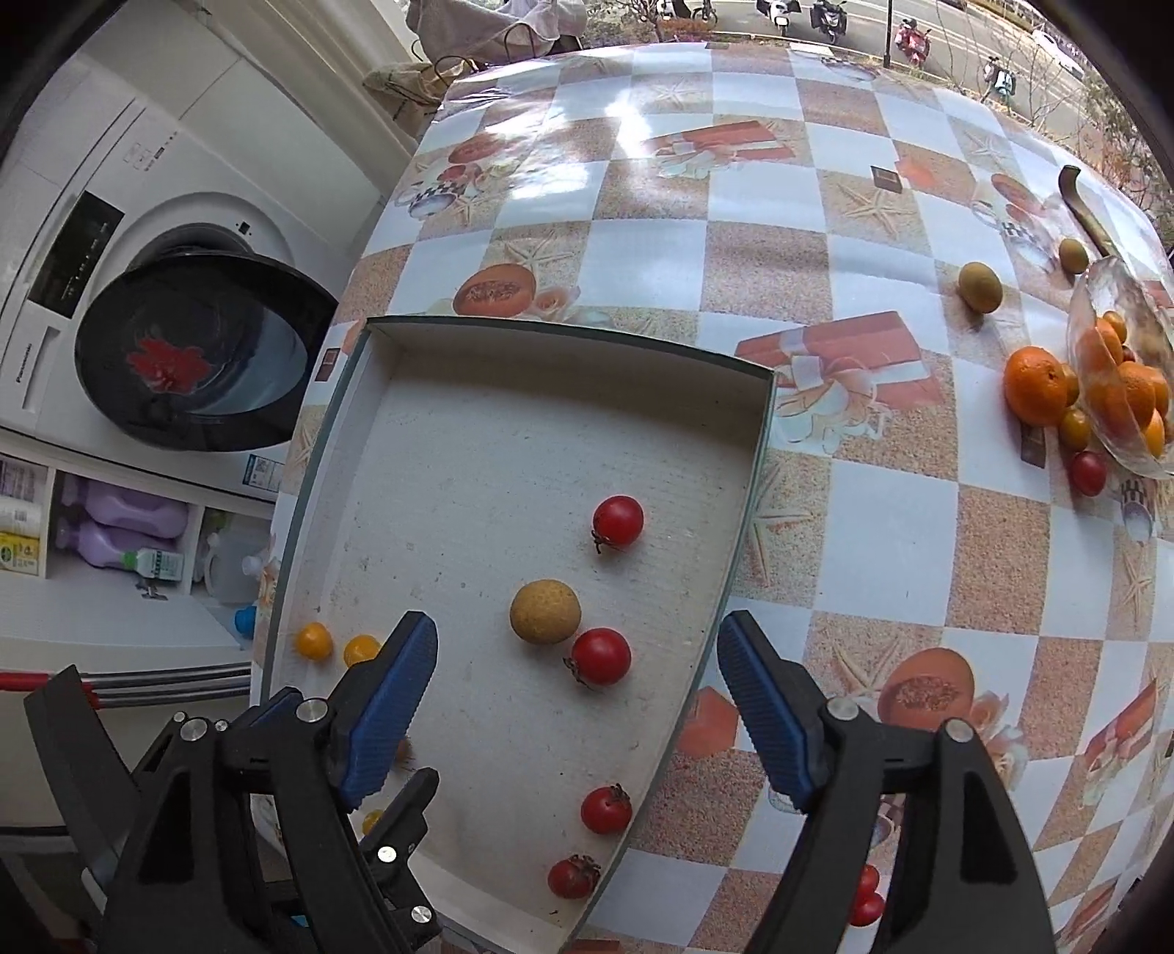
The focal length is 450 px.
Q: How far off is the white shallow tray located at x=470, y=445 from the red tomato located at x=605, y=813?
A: approximately 0.178 m
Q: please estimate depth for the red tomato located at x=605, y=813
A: approximately 0.150 m
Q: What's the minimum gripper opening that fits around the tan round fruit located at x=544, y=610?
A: approximately 0.028 m
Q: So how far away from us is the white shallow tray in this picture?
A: approximately 0.215 m
